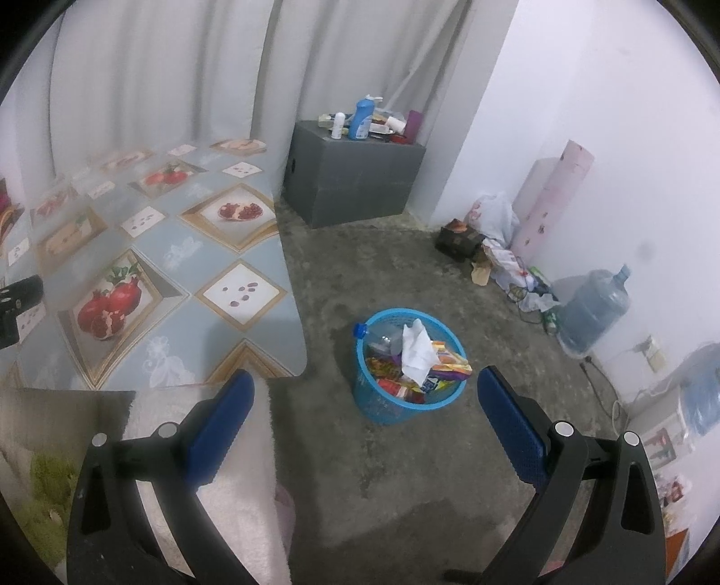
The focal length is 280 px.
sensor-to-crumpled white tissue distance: 47.3 centimeters.
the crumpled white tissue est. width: 6.7 centimeters.
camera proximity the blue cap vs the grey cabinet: The blue cap.
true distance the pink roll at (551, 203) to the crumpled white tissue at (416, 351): 117.6 centimeters.
